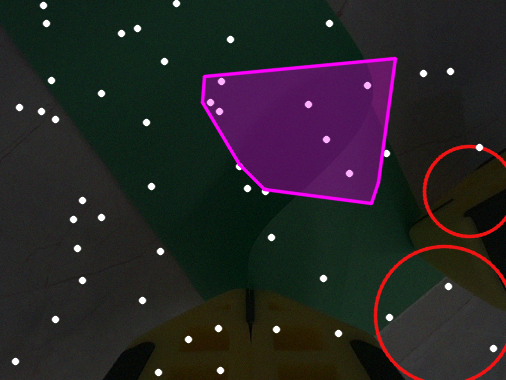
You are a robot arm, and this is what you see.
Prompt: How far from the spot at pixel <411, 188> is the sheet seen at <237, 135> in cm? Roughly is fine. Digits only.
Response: 8

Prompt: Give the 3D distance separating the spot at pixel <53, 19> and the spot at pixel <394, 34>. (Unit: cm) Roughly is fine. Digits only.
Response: 12

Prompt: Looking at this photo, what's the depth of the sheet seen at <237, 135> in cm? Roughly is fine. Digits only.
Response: 11

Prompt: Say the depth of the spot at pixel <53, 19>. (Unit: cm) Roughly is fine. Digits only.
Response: 9

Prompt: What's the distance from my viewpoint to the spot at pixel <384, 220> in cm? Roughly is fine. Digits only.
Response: 13

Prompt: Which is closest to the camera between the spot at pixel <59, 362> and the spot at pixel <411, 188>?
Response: spot at pixel <59, 362>

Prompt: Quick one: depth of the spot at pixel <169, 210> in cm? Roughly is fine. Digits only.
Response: 11

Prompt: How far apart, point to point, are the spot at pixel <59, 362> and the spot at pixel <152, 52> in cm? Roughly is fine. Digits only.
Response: 11

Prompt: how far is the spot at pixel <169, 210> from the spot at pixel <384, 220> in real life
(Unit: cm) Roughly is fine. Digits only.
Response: 9

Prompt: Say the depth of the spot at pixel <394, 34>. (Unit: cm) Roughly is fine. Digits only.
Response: 12

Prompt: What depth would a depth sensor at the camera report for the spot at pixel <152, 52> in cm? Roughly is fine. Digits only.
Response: 10

